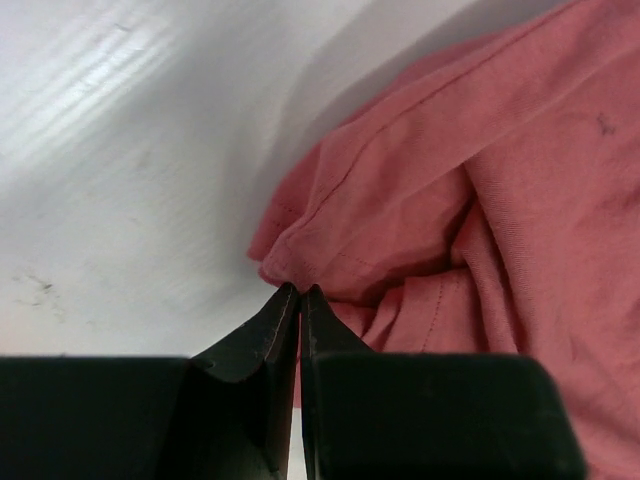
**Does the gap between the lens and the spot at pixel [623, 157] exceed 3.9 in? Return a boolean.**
True

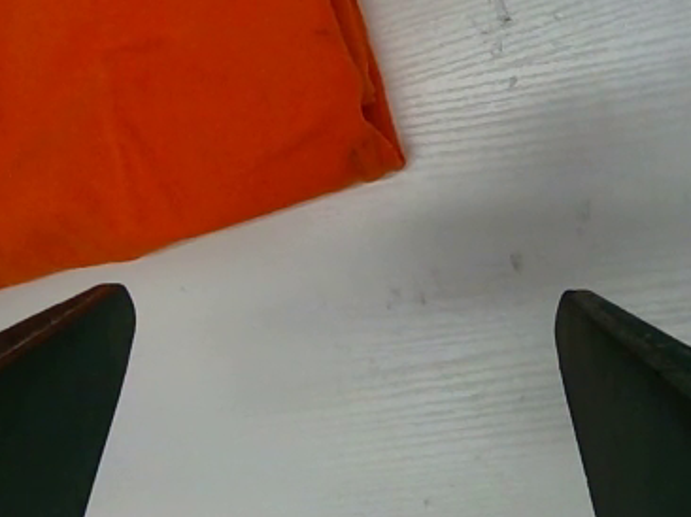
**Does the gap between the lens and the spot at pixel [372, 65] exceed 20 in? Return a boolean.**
False

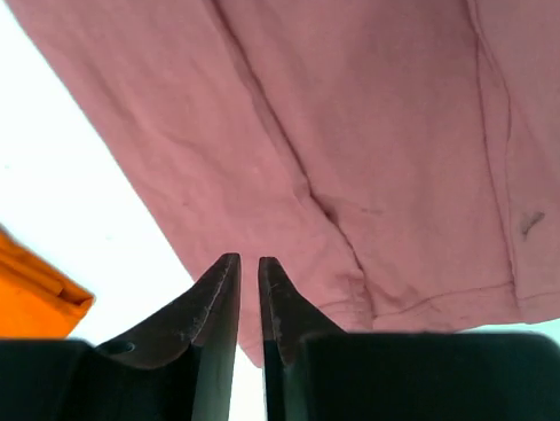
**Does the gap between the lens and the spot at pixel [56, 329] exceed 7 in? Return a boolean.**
True

